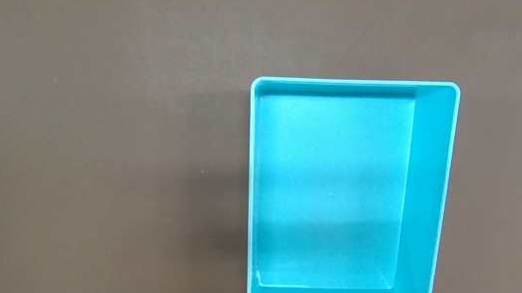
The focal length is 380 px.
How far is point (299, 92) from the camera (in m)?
0.526
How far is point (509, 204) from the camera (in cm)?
56.8
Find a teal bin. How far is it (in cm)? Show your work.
Position in the image: (433, 205)
Edges: (249, 202), (444, 206)
Span in the image = √((444 - 249)² + (206 - 202)²) = 195 px
Actual span ≈ 26.1 cm
Distance = focal length · actual span / span in the image = 380 · 26.1 / 195 = 50.9 cm
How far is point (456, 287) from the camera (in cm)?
60.0
